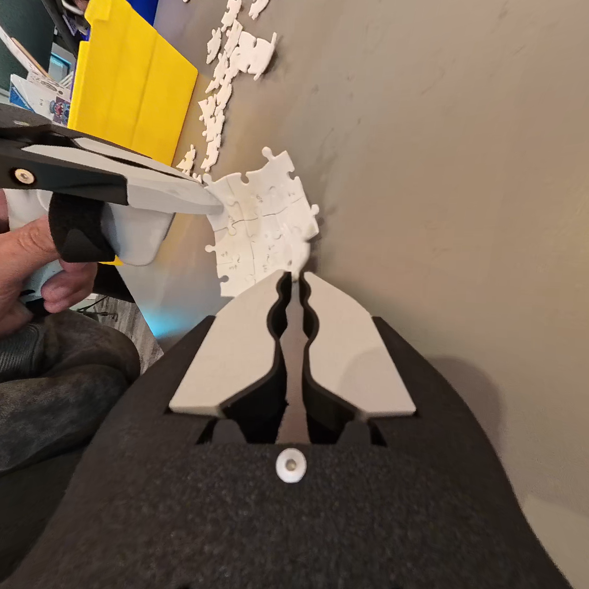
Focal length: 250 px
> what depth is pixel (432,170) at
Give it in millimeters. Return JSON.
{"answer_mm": 111}
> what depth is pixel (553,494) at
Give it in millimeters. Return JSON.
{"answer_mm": 76}
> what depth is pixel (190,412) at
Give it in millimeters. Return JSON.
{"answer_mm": 62}
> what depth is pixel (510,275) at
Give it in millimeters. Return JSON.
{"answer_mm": 89}
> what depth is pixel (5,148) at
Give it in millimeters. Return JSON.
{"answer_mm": 107}
